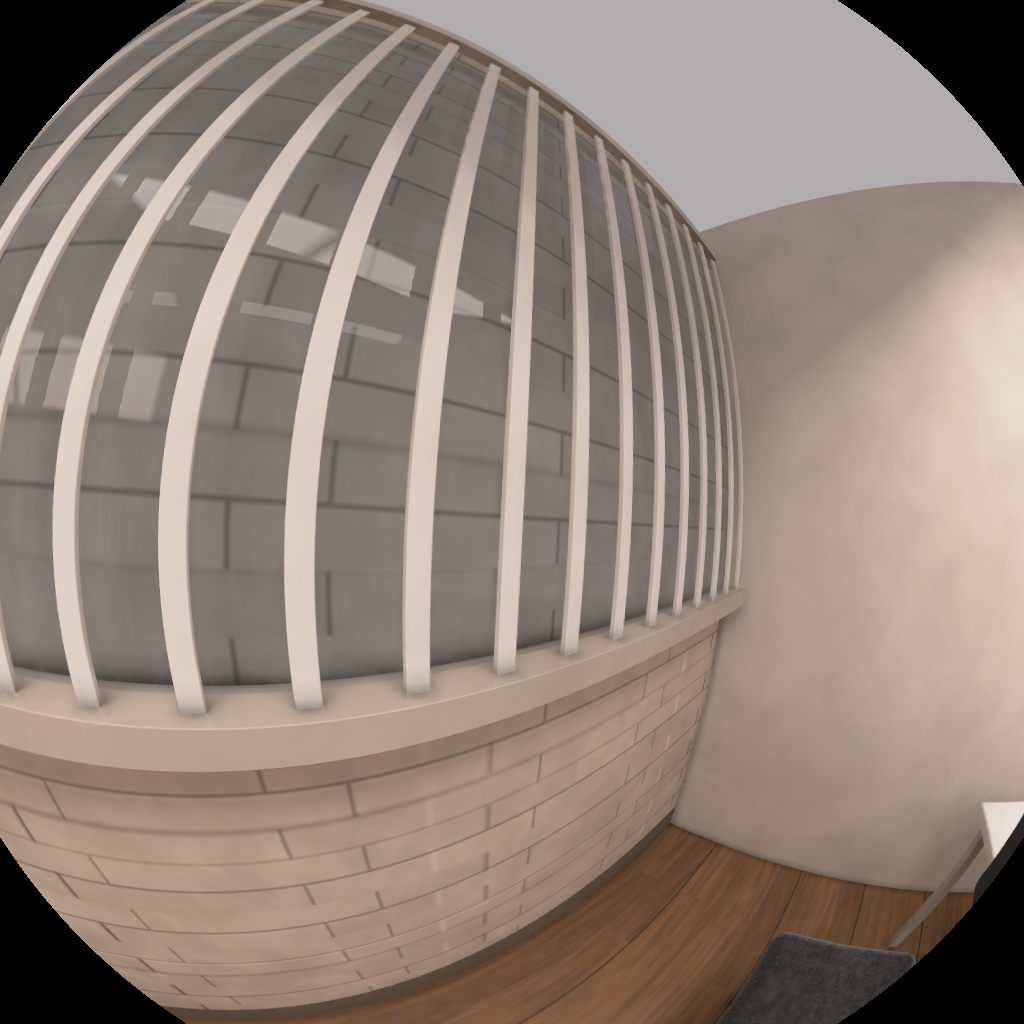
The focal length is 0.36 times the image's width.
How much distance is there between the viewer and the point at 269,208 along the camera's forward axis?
0.28 metres

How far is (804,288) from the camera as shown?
40.86 inches

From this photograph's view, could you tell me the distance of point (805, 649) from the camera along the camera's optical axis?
1.06 metres

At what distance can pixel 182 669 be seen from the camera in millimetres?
249

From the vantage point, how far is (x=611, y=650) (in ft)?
2.09

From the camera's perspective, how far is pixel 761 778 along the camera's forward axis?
1.06 meters

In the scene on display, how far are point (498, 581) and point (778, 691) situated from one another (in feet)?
4.71

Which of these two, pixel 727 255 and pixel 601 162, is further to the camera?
pixel 727 255

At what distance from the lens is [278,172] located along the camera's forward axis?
26.6 cm

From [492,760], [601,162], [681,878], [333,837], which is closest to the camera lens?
[333,837]

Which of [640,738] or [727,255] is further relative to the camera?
[727,255]

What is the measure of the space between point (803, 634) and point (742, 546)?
469mm

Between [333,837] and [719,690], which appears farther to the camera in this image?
[719,690]

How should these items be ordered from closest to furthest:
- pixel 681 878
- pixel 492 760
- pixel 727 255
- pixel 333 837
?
pixel 333 837
pixel 492 760
pixel 681 878
pixel 727 255

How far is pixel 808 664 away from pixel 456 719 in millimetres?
1442

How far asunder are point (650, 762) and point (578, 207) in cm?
175.2

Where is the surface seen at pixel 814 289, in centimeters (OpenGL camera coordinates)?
(133.2, 98.0, -100.0)

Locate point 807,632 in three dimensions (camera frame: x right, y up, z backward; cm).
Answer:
(117.6, -47.9, -106.5)

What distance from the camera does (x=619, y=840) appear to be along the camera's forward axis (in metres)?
1.02

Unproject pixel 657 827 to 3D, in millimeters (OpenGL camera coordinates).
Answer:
(727, -1577, -1241)

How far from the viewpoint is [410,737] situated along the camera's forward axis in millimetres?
386

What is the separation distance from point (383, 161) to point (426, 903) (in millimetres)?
1500

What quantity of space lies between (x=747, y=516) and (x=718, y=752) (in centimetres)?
111.2
